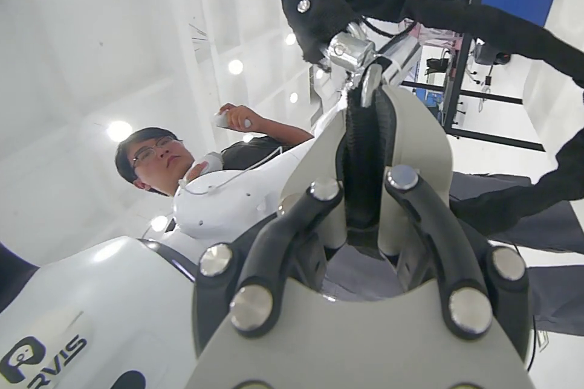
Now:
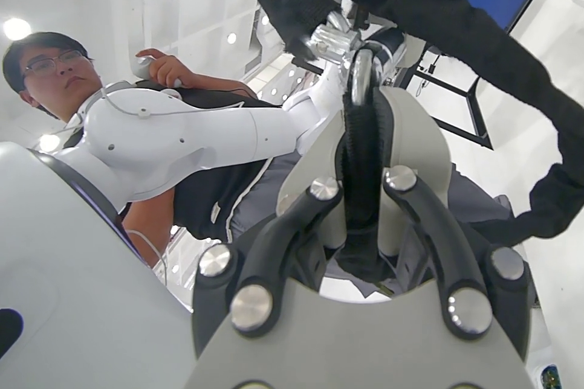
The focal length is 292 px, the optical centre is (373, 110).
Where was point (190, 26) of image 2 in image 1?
[257, 96]
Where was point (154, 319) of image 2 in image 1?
hidden
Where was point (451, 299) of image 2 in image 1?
on the gripper
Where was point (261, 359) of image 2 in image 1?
on the gripper
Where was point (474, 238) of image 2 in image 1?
on the gripper
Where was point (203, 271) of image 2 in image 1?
on the gripper
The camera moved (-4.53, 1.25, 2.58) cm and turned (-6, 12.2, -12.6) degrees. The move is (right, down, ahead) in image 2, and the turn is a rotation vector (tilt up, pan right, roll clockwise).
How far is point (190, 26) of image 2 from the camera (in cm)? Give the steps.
Same point in image 1: (257, 96)
Lens distortion: small
With the camera's turn undone = (257, 96) rotated by (6, -12.2, 12.6) degrees = (185, 26)
Disparity in x = 185 − 190 = -5 px, too small to triangulate
Estimated depth ≈ 453.9 cm
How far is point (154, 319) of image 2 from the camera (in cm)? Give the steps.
Same point in image 1: hidden, so can't triangulate
Estimated depth ≈ 23.5 cm
